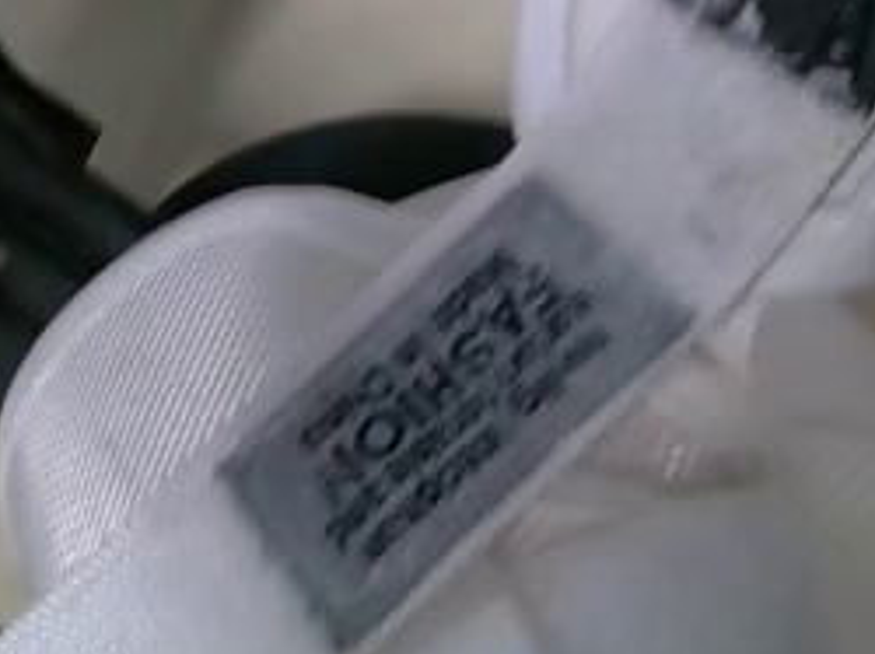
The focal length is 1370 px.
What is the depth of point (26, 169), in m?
0.189
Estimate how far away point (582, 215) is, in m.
0.115
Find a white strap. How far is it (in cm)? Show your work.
Pixel: (617, 243)
Opposite edges: (227, 427), (411, 609)
Apparent span = √((411 - 227)² + (609 - 427)²) = 259 px
Actual span ≈ 2.1 cm
Depth = focal length · actual span / apparent span = 1370 · 2.1 / 259 = 11.1 cm
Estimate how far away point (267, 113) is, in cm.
22.6
